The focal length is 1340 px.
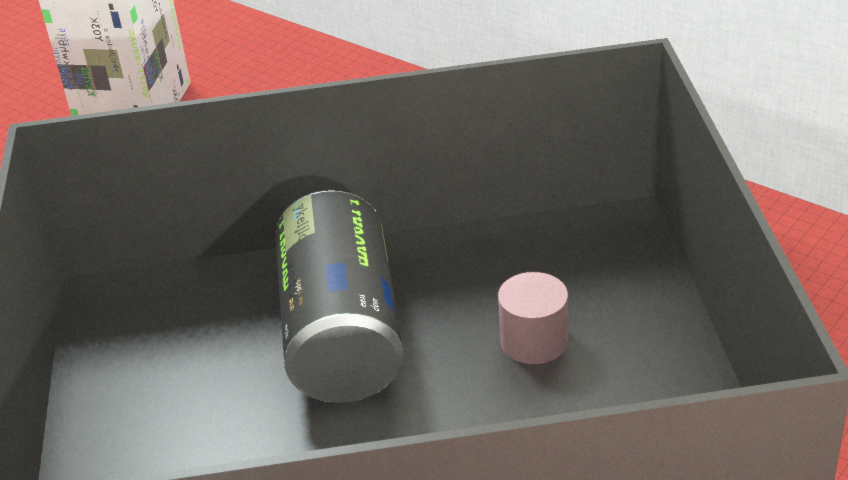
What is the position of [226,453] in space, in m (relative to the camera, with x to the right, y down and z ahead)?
(-0.109, 0.117, 0.737)

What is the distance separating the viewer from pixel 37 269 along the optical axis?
31.39 inches

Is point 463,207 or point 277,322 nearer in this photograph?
point 277,322

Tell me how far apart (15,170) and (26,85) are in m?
0.308

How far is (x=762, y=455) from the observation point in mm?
610

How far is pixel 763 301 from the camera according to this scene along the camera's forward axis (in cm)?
68.4

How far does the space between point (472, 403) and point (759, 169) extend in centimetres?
68.3

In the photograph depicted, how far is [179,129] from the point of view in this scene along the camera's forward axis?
31.86 inches

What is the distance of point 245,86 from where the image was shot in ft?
3.407

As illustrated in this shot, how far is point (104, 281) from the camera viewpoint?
0.861m

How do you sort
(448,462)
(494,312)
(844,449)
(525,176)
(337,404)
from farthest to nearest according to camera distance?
1. (525,176)
2. (494,312)
3. (337,404)
4. (844,449)
5. (448,462)

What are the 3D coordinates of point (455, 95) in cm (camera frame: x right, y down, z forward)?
(1.9, -8.8, 82.0)

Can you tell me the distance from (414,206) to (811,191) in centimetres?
59.1

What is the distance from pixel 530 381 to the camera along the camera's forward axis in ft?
2.504

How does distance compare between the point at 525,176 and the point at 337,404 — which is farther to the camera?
the point at 525,176

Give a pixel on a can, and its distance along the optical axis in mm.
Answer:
(336, 298), 731 mm

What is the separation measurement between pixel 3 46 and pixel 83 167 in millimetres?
350

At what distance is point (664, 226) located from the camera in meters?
0.863
